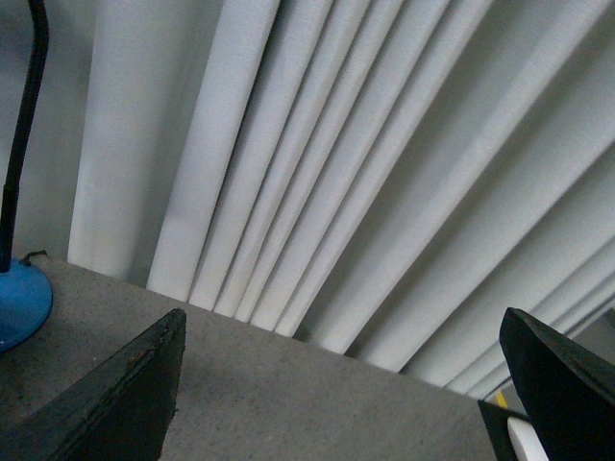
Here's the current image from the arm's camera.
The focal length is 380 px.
Taking depth into account, the spot at pixel column 93, row 227 and the spot at pixel column 190, row 43 are 24 cm apart.
The depth gap between the spot at pixel column 190, row 43 and the farther spot at pixel column 93, row 227 is 9 cm.
Depth comparison of the spot at pixel column 536, row 357 and the spot at pixel column 17, row 353: the farther is the spot at pixel column 17, row 353.
Measured from the camera, the spot at pixel column 167, row 29 is 33 cm away.
The straight-line distance between the spot at pixel column 167, row 29 and the spot at pixel column 520, row 110 is 32 cm.
The spot at pixel column 520, row 110 appears at a camera distance of 34 cm.
